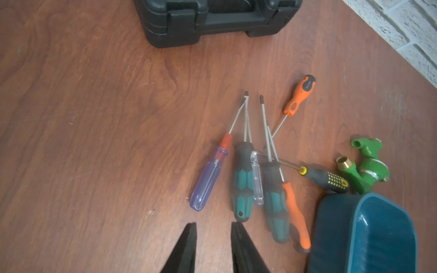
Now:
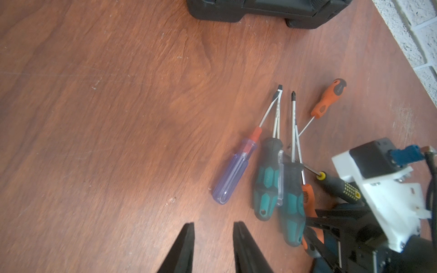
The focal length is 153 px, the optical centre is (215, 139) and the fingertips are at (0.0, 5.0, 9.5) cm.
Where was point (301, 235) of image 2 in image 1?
[288, 231]
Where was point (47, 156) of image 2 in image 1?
[34, 187]
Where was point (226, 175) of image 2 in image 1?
[201, 183]
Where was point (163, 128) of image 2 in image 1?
[137, 148]
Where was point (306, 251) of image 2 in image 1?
[294, 248]
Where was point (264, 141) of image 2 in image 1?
[236, 145]
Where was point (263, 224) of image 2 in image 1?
[246, 225]
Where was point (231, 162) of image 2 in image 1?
[205, 170]
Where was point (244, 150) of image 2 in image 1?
[215, 157]
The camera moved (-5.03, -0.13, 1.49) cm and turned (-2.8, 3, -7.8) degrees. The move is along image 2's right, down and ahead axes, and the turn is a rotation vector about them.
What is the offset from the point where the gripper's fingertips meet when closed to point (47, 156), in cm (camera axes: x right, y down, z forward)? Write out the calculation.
Same point in image 1: (34, 187)
Lens distortion: small
Corrected for the turn = (34, 187) rotated by (2.8, -3, 7.8) degrees = (11, 155)
Disparity in x = 11 - 47 = -36 px
Pixels from centre = 11 - 215 = -204 px
Depth = (focal length * move right - pixels from centre * move ahead) / disparity = (153 * (-5.03) - (-204) * 1.49) / (-36) = (-769.59 - (-303.96)) / (-36) = -465.63 / (-36) = 12.9 cm
Right of the camera ~ -14.3 cm
Down from the camera ~ 1.3 cm
Offset = (right, down, depth) - fingertips = (-14.3, 1.3, 12.9) - (0.0, 5.0, 9.5) = (-14.3, -3.7, 3.4) cm
If I closed now, would that point be between the fingertips? no
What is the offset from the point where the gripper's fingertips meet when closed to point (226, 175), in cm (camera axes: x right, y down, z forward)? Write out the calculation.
Same point in image 1: (201, 183)
Lens distortion: small
Corrected for the turn = (201, 183) rotated by (2.8, -3, 7.8) degrees = (188, 172)
Disparity in x = 188 - 226 = -38 px
Pixels from centre = 188 - 215 = -27 px
Depth = (focal length * move right - pixels from centre * move ahead) / disparity = (153 * (-5.03) - (-27) * 1.49) / (-38) = (-769.59 - (-40.23)) / (-38) = -729.36 / (-38) = 19.2 cm
Right of the camera ~ 1.4 cm
Down from the camera ~ 4.3 cm
Offset = (right, down, depth) - fingertips = (1.4, 4.3, 19.2) - (0.0, 5.0, 9.5) = (1.4, -0.7, 9.7) cm
If I closed now, would that point be between the fingertips? no
